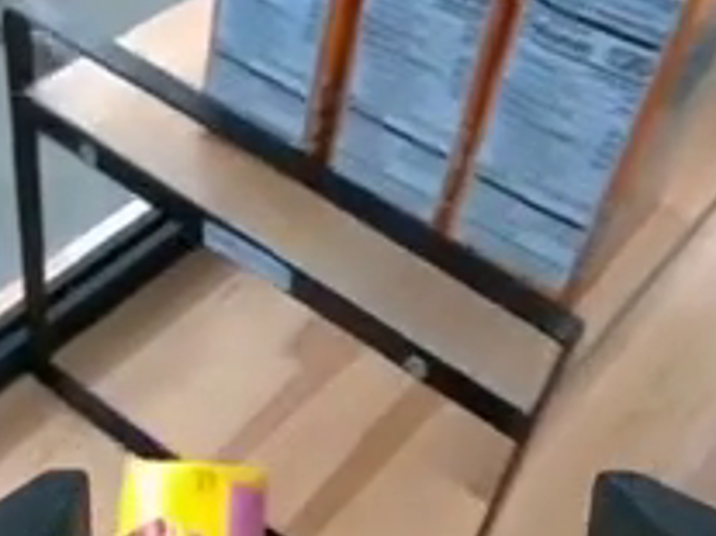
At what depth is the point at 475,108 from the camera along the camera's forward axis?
1.009ft

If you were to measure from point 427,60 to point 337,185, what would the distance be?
0.168 ft

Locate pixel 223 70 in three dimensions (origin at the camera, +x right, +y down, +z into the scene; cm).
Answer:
(-4.2, -6.0, 34.6)

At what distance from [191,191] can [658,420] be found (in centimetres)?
26.3

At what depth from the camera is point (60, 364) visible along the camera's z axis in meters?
0.475

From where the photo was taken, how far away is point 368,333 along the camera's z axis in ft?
1.064

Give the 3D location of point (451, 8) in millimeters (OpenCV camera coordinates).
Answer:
(23, -66, 293)

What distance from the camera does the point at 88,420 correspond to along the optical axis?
1.507ft

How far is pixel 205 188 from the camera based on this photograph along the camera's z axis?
347 millimetres

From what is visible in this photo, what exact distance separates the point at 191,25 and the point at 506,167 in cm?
15.3

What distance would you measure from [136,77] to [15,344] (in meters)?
0.178

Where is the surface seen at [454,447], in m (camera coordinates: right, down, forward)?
(0.040, 0.077, 0.479)

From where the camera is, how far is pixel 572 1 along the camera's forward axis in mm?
272

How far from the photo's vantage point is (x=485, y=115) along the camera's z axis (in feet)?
1.008

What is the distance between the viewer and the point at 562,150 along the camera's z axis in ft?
0.977

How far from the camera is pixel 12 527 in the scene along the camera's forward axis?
8.7cm

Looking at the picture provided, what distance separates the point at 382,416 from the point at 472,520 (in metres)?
0.061
